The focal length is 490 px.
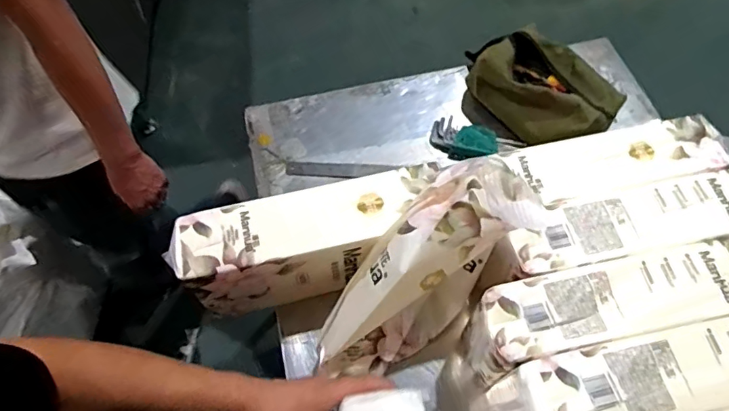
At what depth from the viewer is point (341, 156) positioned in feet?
2.771

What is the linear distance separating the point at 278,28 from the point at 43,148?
5.217 feet

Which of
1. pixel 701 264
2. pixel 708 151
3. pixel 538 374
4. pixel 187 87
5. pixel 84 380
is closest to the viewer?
pixel 84 380

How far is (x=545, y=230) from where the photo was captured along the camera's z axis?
60.5 cm

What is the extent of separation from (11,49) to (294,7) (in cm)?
171.2

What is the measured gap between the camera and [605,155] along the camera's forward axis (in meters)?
0.655

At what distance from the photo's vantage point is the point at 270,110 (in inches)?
34.31

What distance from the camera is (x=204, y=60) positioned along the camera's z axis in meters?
2.061

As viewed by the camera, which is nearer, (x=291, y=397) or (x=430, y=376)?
(x=291, y=397)

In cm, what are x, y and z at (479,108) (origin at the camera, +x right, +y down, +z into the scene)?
(21.2, -17.9, 90.8)

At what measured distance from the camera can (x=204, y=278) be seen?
1.869 ft

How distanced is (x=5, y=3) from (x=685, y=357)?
87.7 centimetres

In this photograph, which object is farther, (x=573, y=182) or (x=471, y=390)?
(x=471, y=390)

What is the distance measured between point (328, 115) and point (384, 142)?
0.114 metres

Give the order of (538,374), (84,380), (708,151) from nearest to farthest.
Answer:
1. (84,380)
2. (538,374)
3. (708,151)

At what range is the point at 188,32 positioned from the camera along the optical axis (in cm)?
209.7

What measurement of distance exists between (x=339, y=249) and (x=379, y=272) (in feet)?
0.200

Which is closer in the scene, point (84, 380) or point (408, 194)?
point (84, 380)

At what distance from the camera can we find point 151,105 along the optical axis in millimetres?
1818

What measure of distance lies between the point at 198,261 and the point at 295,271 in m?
0.118

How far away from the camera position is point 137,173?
78.1cm

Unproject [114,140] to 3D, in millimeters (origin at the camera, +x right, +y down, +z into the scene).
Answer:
(-380, -100, 750)

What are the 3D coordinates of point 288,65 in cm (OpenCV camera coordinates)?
(-33.1, -60.8, 214.1)
